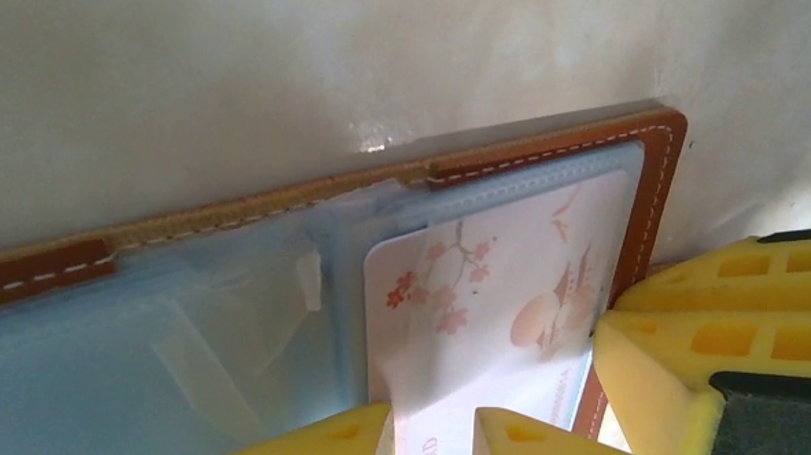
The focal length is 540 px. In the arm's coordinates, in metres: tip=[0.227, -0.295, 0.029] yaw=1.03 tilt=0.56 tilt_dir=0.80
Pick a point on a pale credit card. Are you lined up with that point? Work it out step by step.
Pale credit card: at (487, 299)
Where the gripper would land: (415, 405)
Offset right in the picture ~ 0.016 m
Offset up in the picture ~ 0.019 m
Picture right, in the arm's axes = (cos(yaw), sin(yaw)) = (cos(1.03), sin(1.03)) = (0.515, 0.857)
Picture up, in the arm's axes = (-sin(yaw), cos(yaw)) = (-0.857, 0.515)
Move = offset right * picture right + offset up * picture up = 0.016 * (0.515, 0.857) + 0.019 * (-0.857, 0.515) = (-0.008, 0.023) m
New position = tip + move = (0.227, -0.295) + (-0.008, 0.023) = (0.219, -0.272) m
Length of the move = sqrt((-0.008)**2 + 0.023**2) = 0.024 m
Lined up (within 0.02 m)? 0.024 >= 0.02, so no
